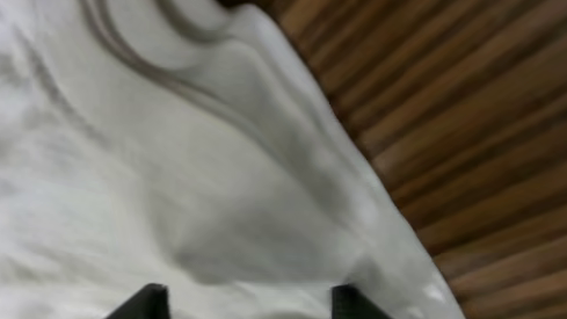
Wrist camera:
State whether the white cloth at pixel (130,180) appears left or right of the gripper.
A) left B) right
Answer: A
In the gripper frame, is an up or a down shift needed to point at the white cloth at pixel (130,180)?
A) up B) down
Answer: A
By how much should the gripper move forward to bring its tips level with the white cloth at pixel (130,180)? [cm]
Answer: 0.8cm
